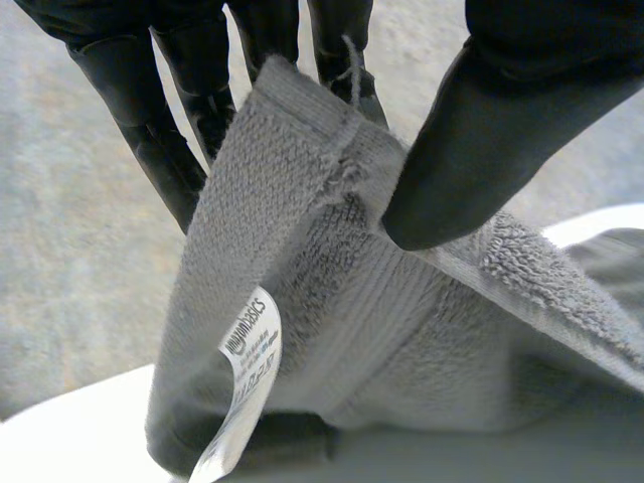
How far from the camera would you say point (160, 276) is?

60.6 centimetres

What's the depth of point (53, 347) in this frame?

56.2 centimetres

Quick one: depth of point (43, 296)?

55.7 centimetres

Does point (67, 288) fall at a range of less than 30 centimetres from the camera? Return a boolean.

false

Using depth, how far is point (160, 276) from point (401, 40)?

59.8 centimetres

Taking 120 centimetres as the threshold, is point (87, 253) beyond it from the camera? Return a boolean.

false

